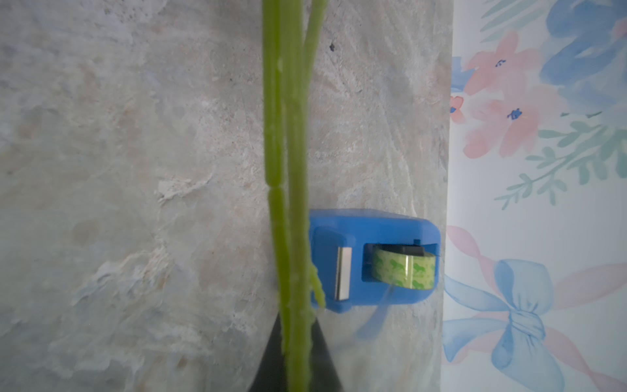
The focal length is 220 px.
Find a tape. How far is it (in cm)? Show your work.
Position in the image: (403, 266)
Endpoints: (373, 265), (434, 268)
Apparent span = sqrt((434 - 373)^2 + (268 - 265)^2) = 61 px
Physical span ≈ 3.7 cm
Depth = focal length * physical span / apparent span = 220 * 3.7 / 61 = 13.3 cm
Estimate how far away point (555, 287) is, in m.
0.248
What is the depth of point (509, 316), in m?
0.277
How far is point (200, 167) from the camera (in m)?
0.109
